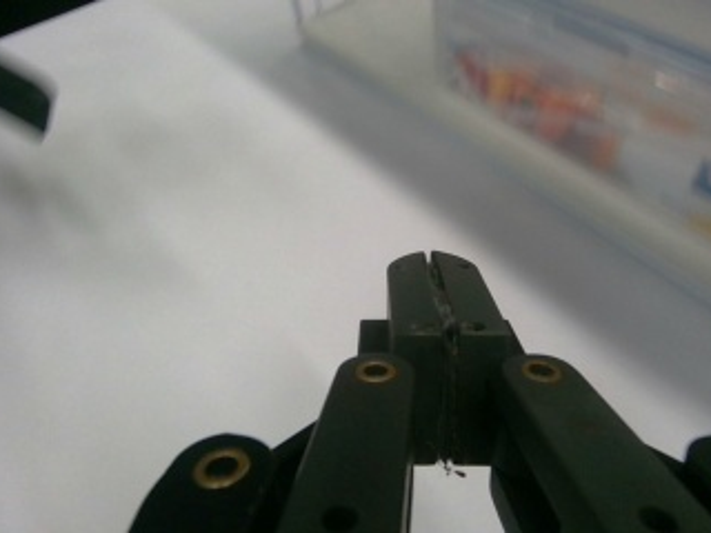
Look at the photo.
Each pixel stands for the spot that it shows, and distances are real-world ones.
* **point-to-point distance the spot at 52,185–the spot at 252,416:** 18.8 centimeters
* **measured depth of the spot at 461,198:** 23.2 centimeters
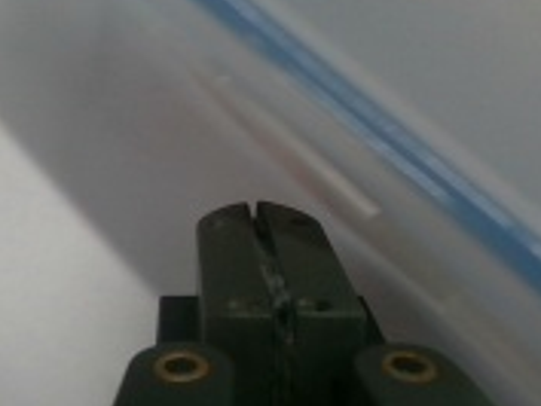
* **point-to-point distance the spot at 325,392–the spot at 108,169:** 8.3 centimeters
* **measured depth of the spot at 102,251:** 13.4 centimeters
